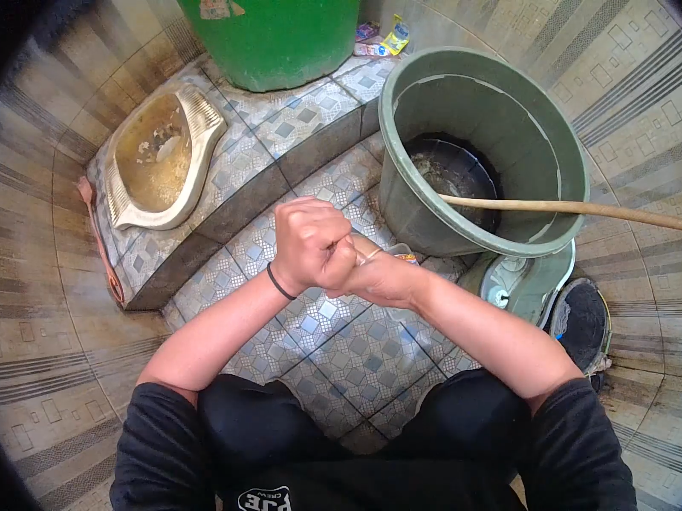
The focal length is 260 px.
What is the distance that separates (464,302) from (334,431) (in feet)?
1.940

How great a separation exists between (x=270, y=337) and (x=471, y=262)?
60.2 cm

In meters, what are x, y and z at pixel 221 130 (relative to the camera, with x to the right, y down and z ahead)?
(-0.297, -0.303, 0.539)

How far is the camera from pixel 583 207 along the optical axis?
28.6cm

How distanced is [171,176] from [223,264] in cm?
30.3

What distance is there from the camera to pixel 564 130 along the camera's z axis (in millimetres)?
339

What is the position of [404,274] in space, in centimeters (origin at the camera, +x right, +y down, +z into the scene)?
(7.1, 2.1, 28.7)

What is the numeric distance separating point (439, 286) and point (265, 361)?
55.9cm

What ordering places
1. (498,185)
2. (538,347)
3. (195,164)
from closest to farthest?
1. (538,347)
2. (195,164)
3. (498,185)

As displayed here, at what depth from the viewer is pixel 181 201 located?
0.503m

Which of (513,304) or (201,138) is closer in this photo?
(201,138)

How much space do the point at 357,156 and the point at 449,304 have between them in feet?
1.881

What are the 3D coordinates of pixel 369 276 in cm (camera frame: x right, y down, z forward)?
(3.0, 2.2, 27.3)

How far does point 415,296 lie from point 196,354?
264mm

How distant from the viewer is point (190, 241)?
56.2cm

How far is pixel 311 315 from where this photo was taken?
2.235 ft

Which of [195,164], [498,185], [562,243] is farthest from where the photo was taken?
[498,185]

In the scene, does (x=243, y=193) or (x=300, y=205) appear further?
(x=243, y=193)

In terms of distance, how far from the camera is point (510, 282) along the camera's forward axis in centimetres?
64.8

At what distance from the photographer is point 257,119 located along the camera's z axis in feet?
1.857

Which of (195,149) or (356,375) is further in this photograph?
(356,375)

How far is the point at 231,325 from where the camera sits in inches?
10.34

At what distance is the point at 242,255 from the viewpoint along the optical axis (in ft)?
2.308
